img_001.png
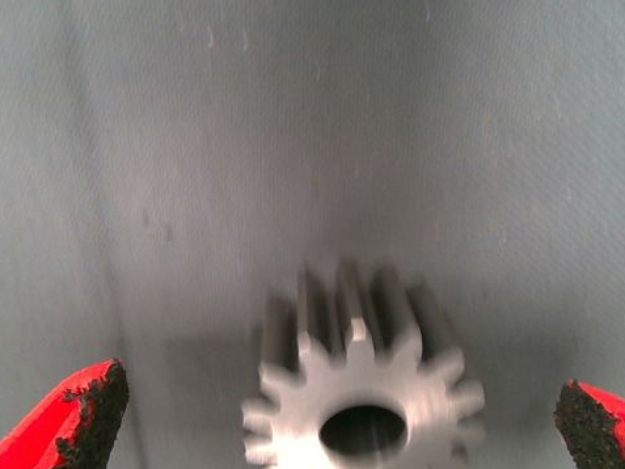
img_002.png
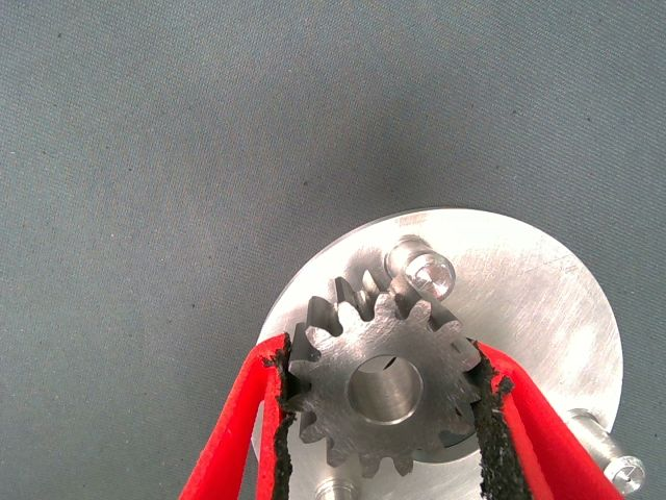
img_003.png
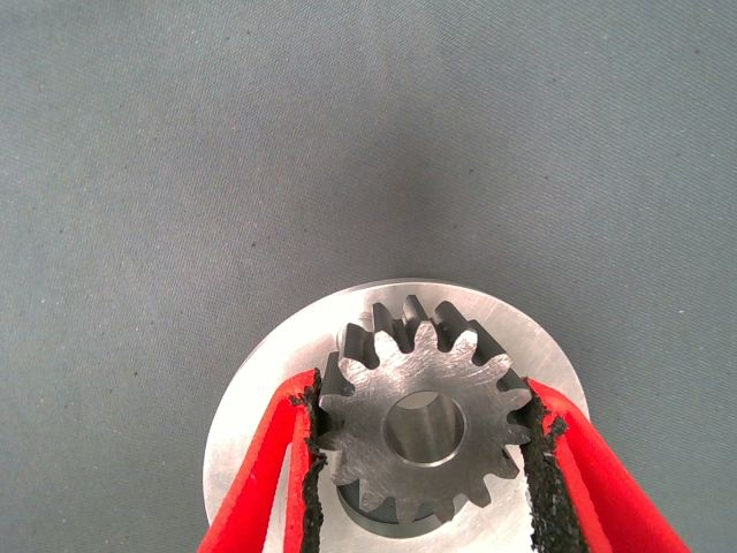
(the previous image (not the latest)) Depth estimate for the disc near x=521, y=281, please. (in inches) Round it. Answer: Roughly 5 inches.
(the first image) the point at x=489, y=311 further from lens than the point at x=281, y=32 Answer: Yes
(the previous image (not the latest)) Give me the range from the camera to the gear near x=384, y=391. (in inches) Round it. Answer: That's 4 inches.
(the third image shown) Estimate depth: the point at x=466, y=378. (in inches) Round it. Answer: Approximately 3 inches.
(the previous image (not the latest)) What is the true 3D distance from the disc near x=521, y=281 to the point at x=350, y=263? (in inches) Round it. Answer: About 2 inches, straight-line.
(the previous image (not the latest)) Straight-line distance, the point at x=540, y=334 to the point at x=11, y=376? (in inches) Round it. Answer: About 7 inches, straight-line.
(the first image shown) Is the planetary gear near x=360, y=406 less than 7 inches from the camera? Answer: Yes
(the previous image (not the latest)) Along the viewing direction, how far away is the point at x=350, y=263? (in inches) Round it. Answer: 5 inches, roughly.
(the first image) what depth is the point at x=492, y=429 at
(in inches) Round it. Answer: About 5 inches from the camera.
